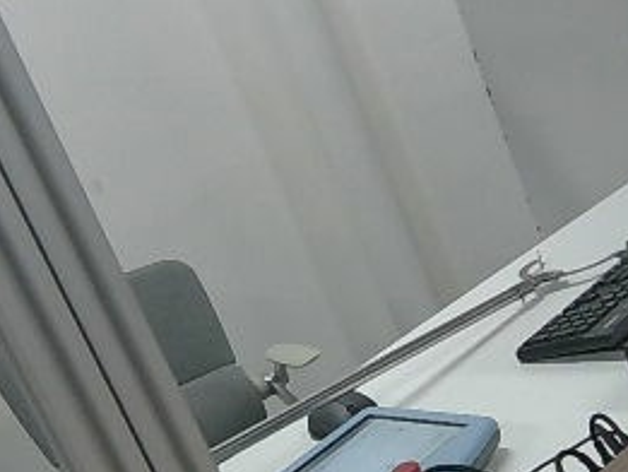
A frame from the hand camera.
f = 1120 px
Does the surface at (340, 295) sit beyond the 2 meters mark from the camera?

yes

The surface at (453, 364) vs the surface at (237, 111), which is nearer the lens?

the surface at (453, 364)

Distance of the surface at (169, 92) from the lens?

2.72 meters

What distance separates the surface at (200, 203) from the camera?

2.75 meters

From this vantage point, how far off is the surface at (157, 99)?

2.70 meters

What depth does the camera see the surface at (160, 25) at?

2.71 meters

